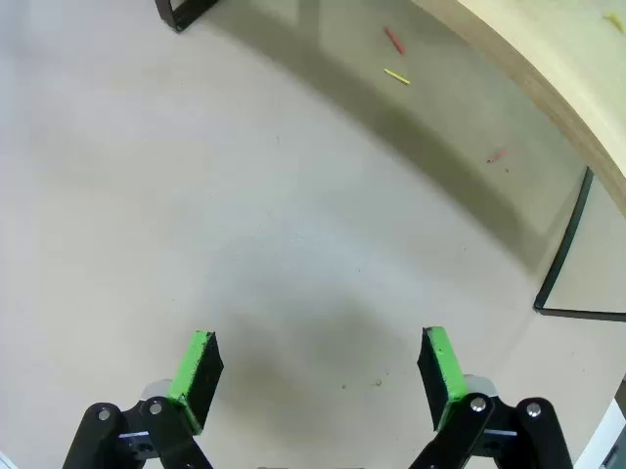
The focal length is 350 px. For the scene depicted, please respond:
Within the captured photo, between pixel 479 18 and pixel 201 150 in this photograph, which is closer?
pixel 479 18

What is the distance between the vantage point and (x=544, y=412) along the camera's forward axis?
0.07 meters

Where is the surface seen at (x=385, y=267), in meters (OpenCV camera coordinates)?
(0.052, 0.019, 0.253)

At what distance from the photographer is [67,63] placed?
0.769ft

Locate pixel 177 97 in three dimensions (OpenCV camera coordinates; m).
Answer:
(-0.106, -0.112, 0.245)

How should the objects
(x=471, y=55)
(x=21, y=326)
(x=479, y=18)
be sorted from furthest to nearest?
(x=471, y=55) > (x=21, y=326) > (x=479, y=18)

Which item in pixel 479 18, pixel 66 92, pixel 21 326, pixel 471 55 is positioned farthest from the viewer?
pixel 471 55

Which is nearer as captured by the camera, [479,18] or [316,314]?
[479,18]

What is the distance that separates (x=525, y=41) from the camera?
0.10 meters

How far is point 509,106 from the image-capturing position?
0.931 feet

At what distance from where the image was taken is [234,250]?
0.24m

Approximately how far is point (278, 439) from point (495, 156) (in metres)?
0.29

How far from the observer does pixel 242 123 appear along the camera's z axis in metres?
0.25

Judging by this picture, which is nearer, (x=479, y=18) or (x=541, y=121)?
(x=479, y=18)

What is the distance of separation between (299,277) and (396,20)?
0.815 ft

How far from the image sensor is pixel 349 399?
0.788ft

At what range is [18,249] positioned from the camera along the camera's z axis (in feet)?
0.71

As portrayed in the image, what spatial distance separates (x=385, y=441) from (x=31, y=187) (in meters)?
0.35

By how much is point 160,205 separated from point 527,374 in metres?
0.34

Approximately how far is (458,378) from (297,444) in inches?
7.16

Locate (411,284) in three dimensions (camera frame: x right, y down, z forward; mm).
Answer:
(72, 32, 254)

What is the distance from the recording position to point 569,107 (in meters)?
0.10

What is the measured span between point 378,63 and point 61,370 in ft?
1.18
